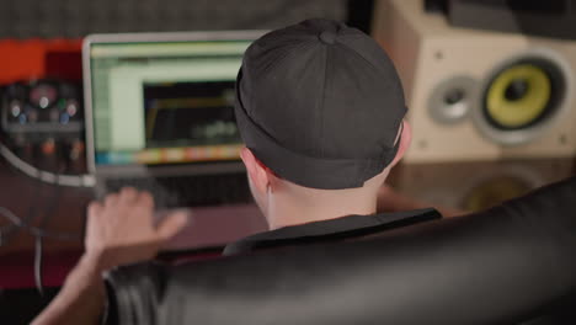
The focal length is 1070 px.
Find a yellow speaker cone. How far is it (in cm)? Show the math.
Location: (518, 95)
Edges: (491, 118), (545, 73)
Span in pixels = √((545 − 491)² + (118 − 73)²) = 70 px
Physical span ≈ 11.4 cm
Depth = focal length × physical span / span in pixels = 1070 × 11.4 / 70 = 174.3 cm
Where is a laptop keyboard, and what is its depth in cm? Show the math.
Location: (190, 190)
Edges: (107, 187), (249, 191)
Span in pixels = √((249 − 107)² + (191 − 187)²) = 142 px
Physical span ≈ 21.3 cm
Depth = focal length × physical span / span in pixels = 1070 × 21.3 / 142 = 160.5 cm
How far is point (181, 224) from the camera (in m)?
1.51
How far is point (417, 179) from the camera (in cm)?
167.4
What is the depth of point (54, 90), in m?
1.64
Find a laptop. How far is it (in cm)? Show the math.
Location: (166, 115)
Edges: (136, 33), (198, 206)
Span in pixels = √((198 − 136)² + (206 − 33)²) = 184 px
Physical span ≈ 27.7 cm
Depth = focal length × physical span / span in pixels = 1070 × 27.7 / 184 = 161.1 cm
